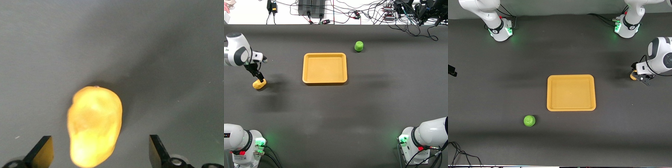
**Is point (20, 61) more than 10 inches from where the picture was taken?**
no

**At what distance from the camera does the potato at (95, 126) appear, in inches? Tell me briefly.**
In camera coordinates, the potato at (95, 126) has a depth of 7.1 inches.

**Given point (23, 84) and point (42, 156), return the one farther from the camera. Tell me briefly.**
Of point (23, 84) and point (42, 156), the more distant from the viewpoint is point (23, 84).

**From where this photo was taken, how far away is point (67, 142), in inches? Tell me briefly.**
The distance from the camera to point (67, 142) is 9.2 inches.

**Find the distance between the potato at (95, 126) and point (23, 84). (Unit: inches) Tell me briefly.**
The 3D distance between the potato at (95, 126) and point (23, 84) comes to 3.7 inches.

